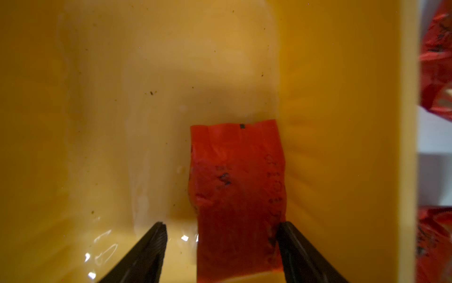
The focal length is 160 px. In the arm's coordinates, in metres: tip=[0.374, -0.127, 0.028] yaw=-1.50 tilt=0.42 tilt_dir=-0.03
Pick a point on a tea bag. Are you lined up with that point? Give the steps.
Tea bag: pixel (236, 183)
Going straight down, the gripper lands at: (223, 228)
Gap right in the image ≈ 0.007 m
Gap up in the image ≈ 0.029 m
Image right, in the arm's axes = (cos(yaw), sin(yaw)) = (cos(-1.50), sin(-1.50)) = (0.071, -0.997)
Image up, in the arm's axes = (-sin(yaw), cos(yaw)) = (0.997, 0.071)
Move = gap right · image right + gap up · image up = 0.007 · (0.071, -0.997) + 0.029 · (0.997, 0.071) = (0.029, -0.005) m
Target = tip + move = (0.374, -0.127) + (0.029, -0.005) = (0.403, -0.132) m
Distance to move = √(0.029² + (-0.005)²) = 0.029 m
Lined up (within 0.02 m)? 0.029 ≥ 0.02, so no
